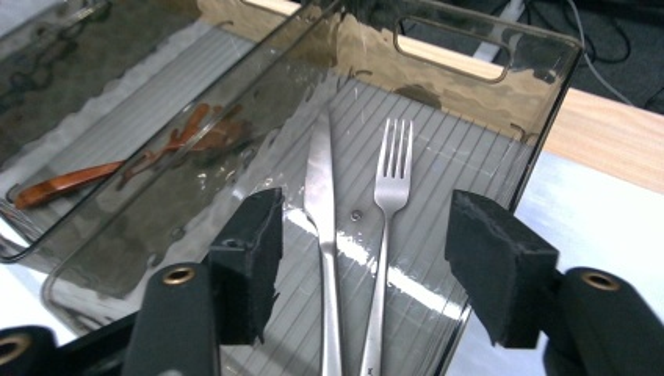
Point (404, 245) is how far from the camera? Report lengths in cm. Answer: 21.4cm.
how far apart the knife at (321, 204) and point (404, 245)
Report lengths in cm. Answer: 6.0cm.
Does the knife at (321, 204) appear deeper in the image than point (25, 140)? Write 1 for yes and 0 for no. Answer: 0
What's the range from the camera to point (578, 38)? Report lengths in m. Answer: 1.251m.
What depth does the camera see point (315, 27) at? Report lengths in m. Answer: 0.238m.
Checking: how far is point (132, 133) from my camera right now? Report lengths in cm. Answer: 28.9cm.
